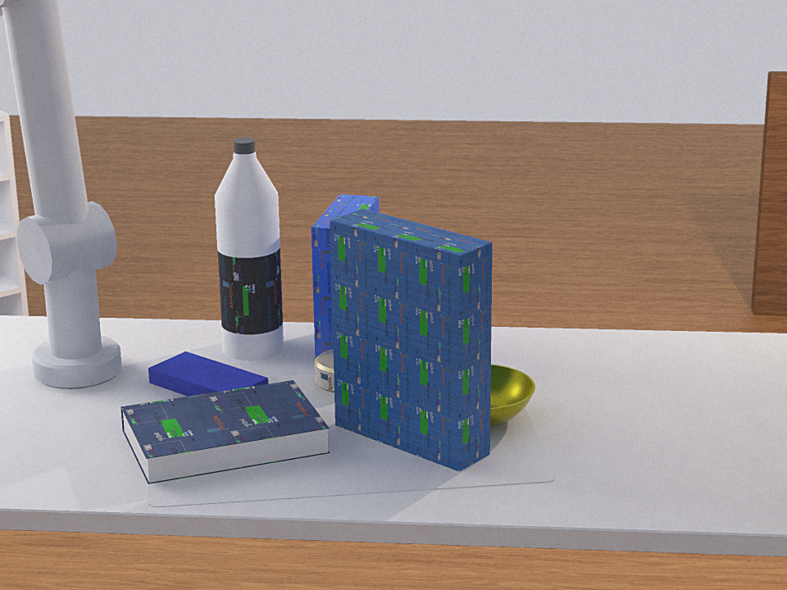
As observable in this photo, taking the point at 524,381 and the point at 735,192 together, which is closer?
the point at 524,381

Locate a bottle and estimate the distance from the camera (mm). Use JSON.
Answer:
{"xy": [249, 258], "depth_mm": 2259}

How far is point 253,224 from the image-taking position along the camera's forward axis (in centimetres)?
224.3

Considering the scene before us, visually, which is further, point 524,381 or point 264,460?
point 524,381

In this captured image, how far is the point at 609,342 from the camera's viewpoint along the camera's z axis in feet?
7.756

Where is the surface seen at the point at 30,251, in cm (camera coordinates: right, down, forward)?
(-48.7, -5.8, 219.1)

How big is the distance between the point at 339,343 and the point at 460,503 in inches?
10.90

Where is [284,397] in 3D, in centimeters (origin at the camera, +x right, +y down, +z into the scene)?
(-14.1, 13.2, 211.1)

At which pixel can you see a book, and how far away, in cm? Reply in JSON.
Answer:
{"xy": [223, 431], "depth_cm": 201.8}

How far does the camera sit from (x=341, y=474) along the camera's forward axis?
6.500ft

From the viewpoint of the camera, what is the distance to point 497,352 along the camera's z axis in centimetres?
233.2

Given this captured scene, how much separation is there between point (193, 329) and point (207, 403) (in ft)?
1.139

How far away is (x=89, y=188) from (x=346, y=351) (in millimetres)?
3922

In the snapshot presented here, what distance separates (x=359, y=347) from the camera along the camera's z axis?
203.8 centimetres

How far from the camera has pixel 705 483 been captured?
1.954m

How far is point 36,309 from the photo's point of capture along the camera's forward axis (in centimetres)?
472.1

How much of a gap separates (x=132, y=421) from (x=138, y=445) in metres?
0.053

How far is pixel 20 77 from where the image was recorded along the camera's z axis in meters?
2.125

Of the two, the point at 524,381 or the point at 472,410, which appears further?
the point at 524,381
